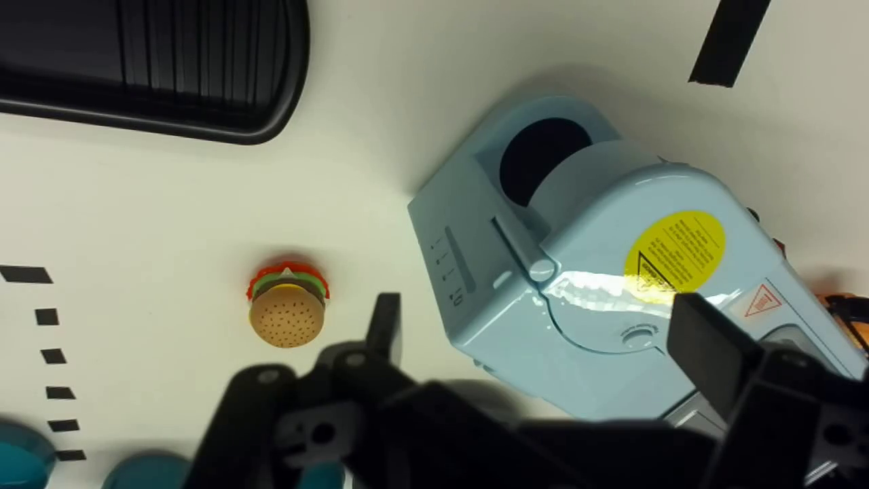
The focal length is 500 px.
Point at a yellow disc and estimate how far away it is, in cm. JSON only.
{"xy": [677, 252], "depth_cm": 29.8}
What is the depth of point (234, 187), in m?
0.444
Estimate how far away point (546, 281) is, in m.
0.292
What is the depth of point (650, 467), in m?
0.086
